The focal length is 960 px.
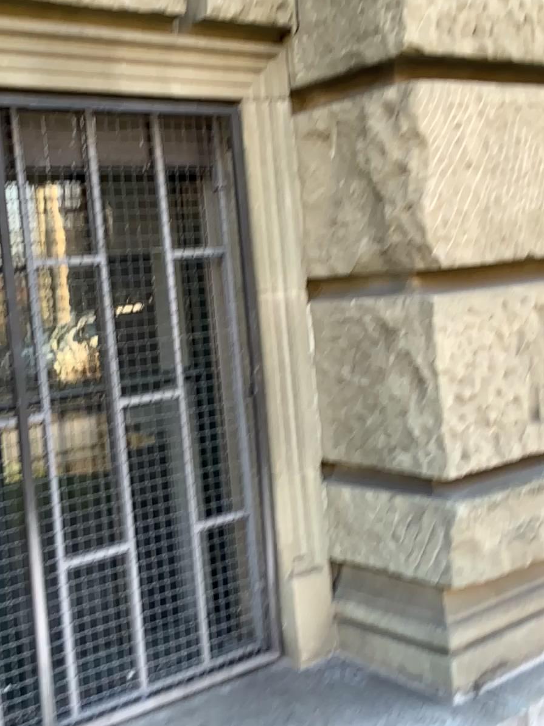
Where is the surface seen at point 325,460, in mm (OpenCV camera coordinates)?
(143, 261, 2619)

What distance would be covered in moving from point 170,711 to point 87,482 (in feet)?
1.99

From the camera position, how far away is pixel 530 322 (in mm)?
2535

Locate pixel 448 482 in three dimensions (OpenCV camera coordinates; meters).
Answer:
(0.44, 0.30, 2.41)

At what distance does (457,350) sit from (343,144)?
1.94ft

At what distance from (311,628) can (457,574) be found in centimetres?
49

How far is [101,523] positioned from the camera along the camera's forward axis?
2.42 m

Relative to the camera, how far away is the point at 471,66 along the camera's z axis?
2.39m

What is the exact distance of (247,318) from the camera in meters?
2.63

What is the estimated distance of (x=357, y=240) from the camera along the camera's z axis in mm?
2447

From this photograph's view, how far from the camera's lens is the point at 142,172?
250cm

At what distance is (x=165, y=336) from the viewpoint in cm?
248

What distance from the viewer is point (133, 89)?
230 cm

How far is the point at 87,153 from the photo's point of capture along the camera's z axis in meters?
2.35

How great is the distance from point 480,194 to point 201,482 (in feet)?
3.44

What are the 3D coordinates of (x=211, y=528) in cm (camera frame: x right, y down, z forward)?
(-17, 45, 265)
